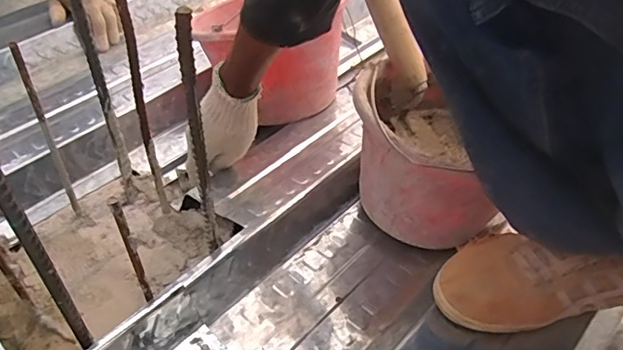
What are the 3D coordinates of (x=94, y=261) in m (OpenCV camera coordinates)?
(-0.269, 0.107, 0.572)

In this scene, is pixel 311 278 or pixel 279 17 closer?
pixel 279 17

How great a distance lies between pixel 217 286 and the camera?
1.752ft

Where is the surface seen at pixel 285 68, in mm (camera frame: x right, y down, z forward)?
(-38, -141, 672)

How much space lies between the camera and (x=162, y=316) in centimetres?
48.4

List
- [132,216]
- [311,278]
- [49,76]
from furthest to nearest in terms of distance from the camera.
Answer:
[49,76] > [132,216] > [311,278]

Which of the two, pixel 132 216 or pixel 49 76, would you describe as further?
pixel 49 76

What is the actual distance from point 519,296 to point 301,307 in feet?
0.74

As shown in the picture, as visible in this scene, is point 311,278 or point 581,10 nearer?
point 581,10

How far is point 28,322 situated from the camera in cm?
51.7

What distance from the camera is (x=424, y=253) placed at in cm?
61.4

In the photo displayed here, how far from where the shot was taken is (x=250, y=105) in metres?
0.58

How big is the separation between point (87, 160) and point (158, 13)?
0.46m

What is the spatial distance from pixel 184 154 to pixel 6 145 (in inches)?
9.70

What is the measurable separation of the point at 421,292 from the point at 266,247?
191mm

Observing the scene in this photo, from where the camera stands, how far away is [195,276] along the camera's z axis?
1.695 feet

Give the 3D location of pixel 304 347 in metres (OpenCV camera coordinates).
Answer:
(-0.009, 0.189, 0.516)

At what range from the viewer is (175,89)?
2.547ft

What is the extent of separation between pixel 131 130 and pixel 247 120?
24.6 centimetres

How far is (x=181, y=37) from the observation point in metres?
0.38

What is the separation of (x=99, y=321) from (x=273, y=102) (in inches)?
14.67

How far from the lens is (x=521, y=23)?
1.035 feet

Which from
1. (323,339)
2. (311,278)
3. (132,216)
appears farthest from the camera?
(132,216)
